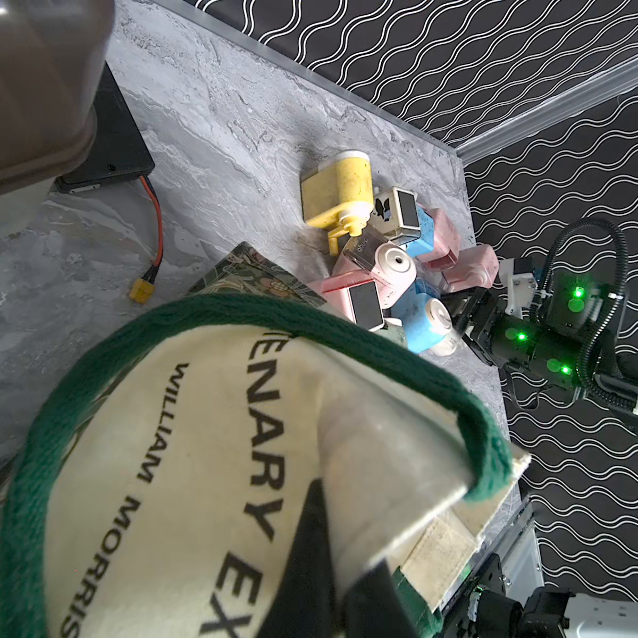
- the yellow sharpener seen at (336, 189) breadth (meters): 0.09
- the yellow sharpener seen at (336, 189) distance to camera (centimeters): 40
